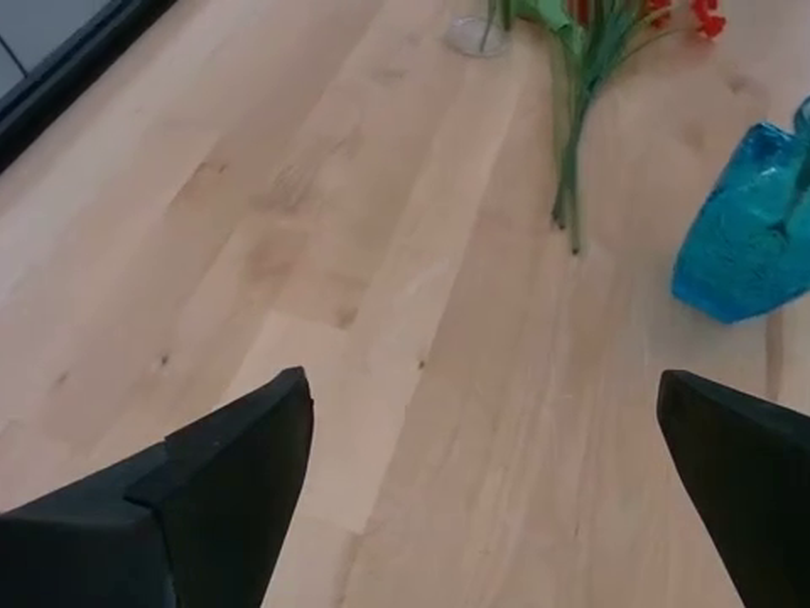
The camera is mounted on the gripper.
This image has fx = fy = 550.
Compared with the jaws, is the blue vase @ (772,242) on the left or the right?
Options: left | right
right
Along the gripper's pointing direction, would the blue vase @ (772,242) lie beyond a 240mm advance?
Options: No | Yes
No
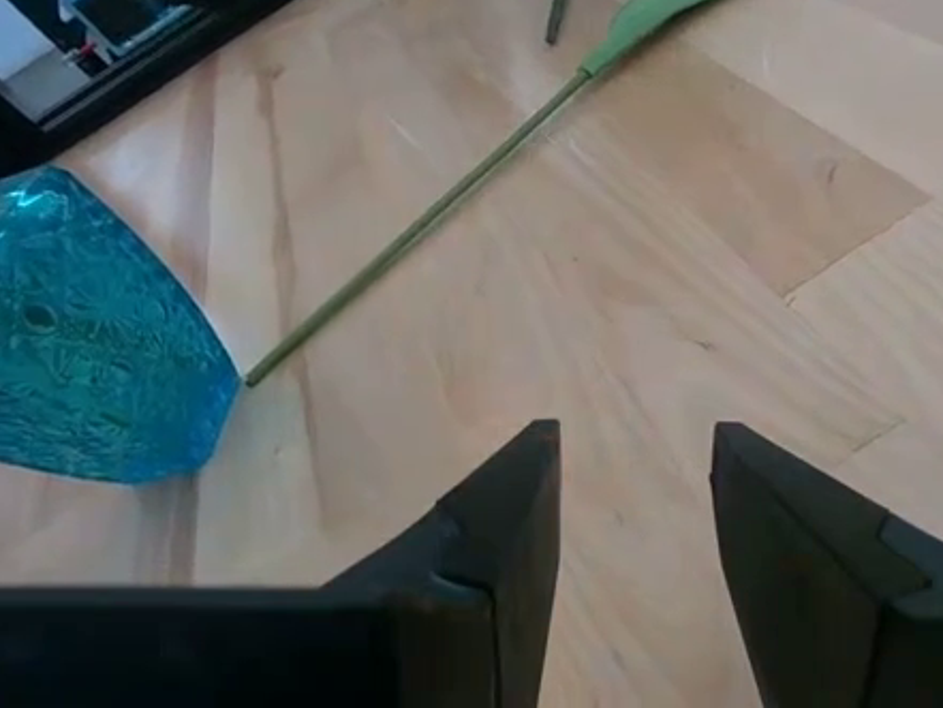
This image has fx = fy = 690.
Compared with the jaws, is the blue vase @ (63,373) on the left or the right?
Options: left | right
left
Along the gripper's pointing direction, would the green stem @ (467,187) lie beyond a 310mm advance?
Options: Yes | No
No
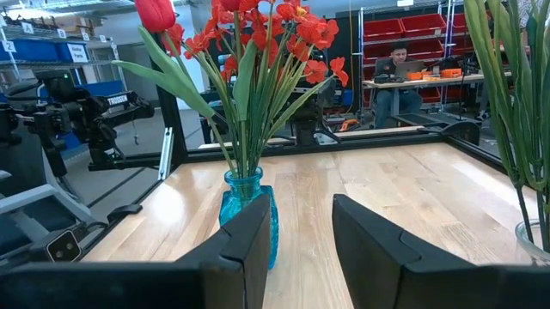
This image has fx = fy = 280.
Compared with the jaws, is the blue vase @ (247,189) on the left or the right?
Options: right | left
left
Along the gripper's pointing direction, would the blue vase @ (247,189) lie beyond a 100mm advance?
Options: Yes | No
Yes
